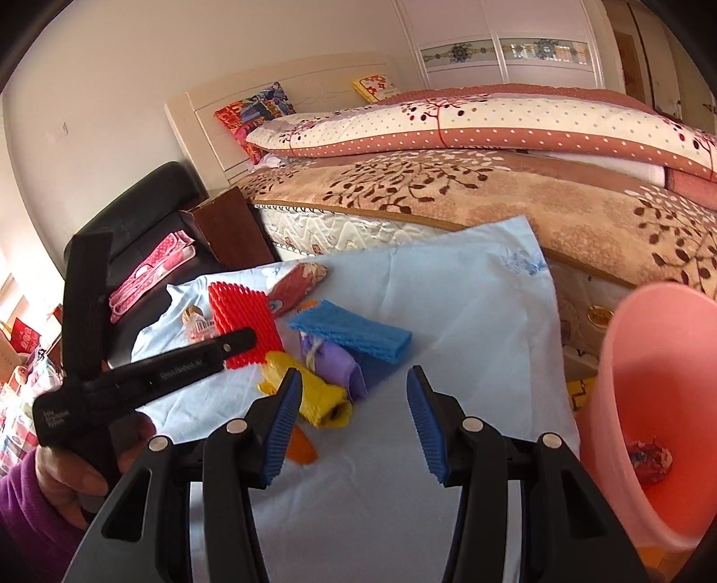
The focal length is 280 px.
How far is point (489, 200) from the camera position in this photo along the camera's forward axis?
1.134 feet

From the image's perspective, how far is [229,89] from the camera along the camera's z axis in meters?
1.013

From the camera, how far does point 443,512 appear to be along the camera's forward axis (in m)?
0.119

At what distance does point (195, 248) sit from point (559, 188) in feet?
3.771

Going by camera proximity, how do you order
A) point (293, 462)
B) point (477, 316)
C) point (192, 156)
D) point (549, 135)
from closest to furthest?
1. point (293, 462)
2. point (477, 316)
3. point (549, 135)
4. point (192, 156)

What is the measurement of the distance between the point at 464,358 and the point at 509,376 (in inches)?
1.48

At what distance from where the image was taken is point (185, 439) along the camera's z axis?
20.4 centimetres

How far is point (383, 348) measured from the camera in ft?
0.610

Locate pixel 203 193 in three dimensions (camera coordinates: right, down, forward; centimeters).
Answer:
(-77.7, -56.5, 116.3)

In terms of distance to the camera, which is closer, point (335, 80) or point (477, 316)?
point (477, 316)

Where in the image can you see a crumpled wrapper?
(650, 458)

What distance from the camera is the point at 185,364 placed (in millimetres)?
125

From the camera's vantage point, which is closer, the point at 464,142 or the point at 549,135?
the point at 549,135

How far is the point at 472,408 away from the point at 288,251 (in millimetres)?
850

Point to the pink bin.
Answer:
[663,404]

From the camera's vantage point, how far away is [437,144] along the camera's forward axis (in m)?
0.540

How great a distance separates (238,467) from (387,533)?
119 mm

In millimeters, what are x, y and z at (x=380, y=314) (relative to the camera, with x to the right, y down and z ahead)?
(22, 9, 259)

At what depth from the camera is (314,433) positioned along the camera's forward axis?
0.185 m
